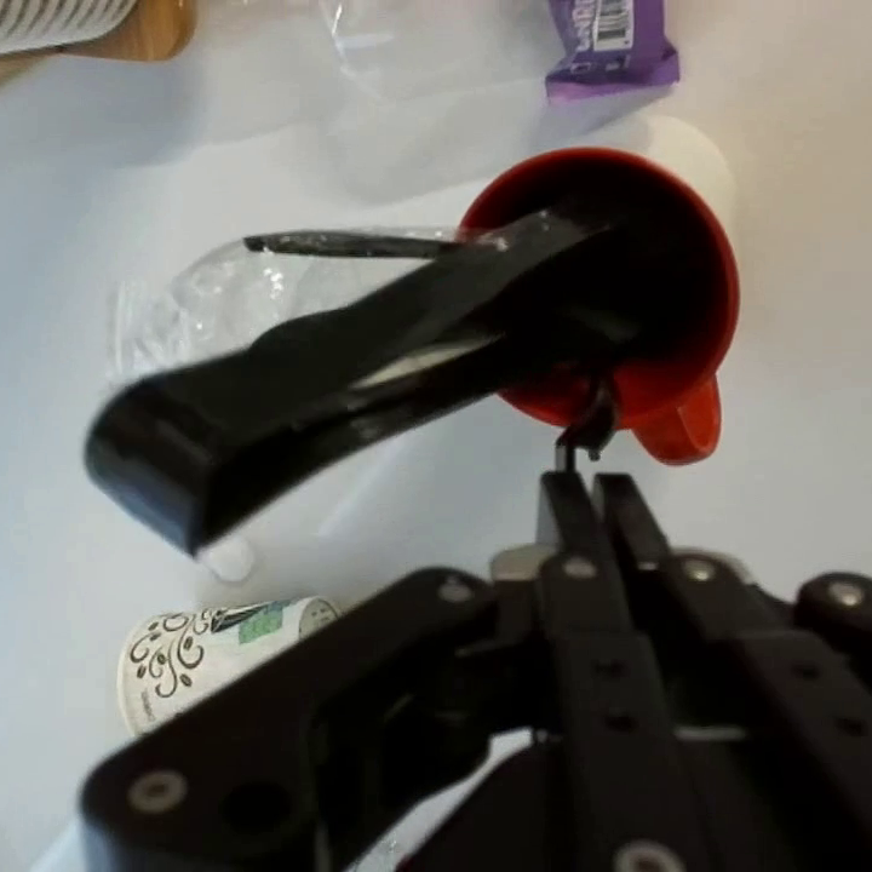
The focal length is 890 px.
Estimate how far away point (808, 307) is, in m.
0.35
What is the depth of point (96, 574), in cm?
58.1
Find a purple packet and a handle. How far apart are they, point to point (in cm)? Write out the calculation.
Purple packet: pixel (609, 55), depth ≈ 31.4 cm
Handle: pixel (686, 429), depth ≈ 29.9 cm
Gap in the image plane ≈ 13.4 cm
Depth gap = 31.4 - 29.9 = 1.5 cm
Straight-line distance = sqrt(gap in the image plane^2 + depth gap^2) = sqrt(13.4^2 + 1.5^2) = 13.5 cm
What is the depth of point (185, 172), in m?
0.42
